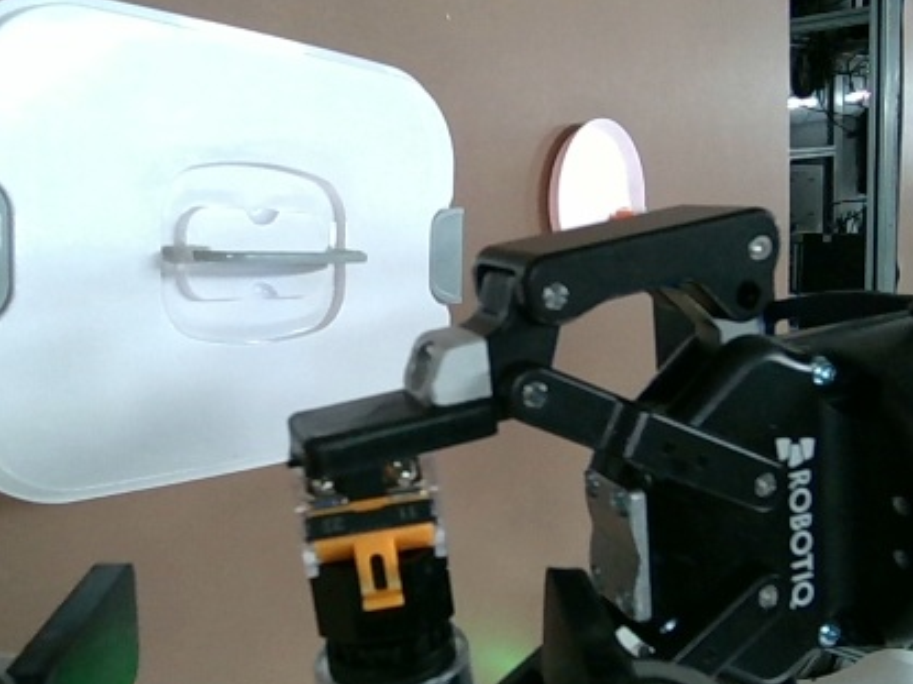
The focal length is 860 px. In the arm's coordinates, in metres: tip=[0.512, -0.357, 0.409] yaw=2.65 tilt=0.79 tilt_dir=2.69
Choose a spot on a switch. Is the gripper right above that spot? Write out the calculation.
Switch: at (379, 561)
Where the gripper would land: (338, 626)
Gap right in the image ≈ 0.002 m
Gap up in the image ≈ 0.013 m
Image right, in the arm's axes = (cos(yaw), sin(yaw)) = (cos(2.65), sin(2.65)) = (-0.882, 0.472)
Image up, in the arm's axes = (-sin(yaw), cos(yaw)) = (-0.472, -0.882)
Move = gap right * image right + gap up * image up = 0.002 * (-0.882, 0.472) + 0.013 * (-0.472, -0.882) = (-0.008, -0.011) m
Target = tip + move = (0.512, -0.357) + (-0.008, -0.011) = (0.504, -0.368) m
Distance to move = sqrt((-0.008)^2 + (-0.011)^2) = 0.014 m
Lined up (within 0.02 m)? 0.014 < 0.02, so yes
